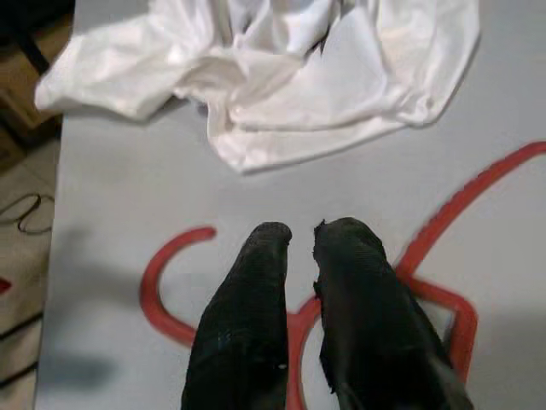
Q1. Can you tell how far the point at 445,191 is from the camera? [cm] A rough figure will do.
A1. 18 cm

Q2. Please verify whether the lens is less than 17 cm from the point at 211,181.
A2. No

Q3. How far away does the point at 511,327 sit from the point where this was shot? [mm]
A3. 130 mm

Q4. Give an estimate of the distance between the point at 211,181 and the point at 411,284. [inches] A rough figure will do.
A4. 5 in

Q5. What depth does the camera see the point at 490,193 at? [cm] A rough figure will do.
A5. 17 cm

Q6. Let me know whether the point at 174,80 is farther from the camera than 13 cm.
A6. Yes

